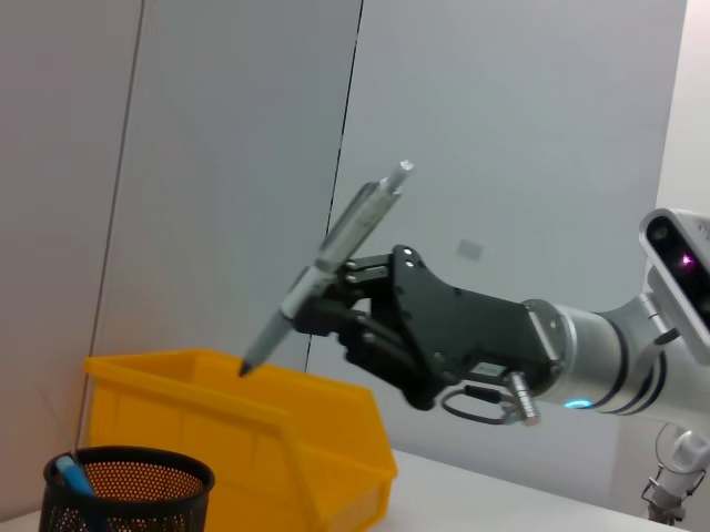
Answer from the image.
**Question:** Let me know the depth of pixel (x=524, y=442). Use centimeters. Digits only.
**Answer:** 80.9

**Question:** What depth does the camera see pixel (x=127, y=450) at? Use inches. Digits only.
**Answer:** 14.7

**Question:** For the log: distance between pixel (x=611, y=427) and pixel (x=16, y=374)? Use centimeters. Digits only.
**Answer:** 62.0

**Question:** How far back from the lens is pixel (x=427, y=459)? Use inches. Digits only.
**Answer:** 33.4

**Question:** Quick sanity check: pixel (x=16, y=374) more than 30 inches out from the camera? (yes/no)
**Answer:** no

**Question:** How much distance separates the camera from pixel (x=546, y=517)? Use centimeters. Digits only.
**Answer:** 67.9

